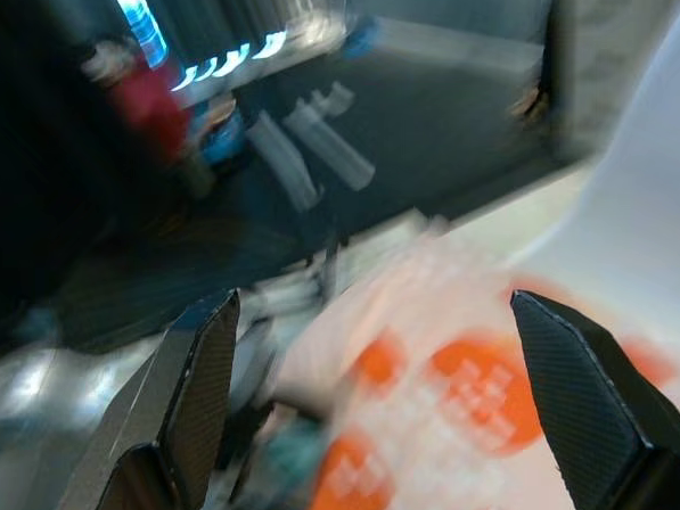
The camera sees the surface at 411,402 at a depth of 32.3 centimetres.
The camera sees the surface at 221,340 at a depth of 9.3 centimetres.
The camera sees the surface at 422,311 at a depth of 40.3 centimetres.
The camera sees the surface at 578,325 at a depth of 8.9 centimetres.
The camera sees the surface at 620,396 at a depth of 7.4 centimetres.
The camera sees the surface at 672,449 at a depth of 6.7 centimetres.
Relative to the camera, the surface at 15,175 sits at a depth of 85.7 centimetres.
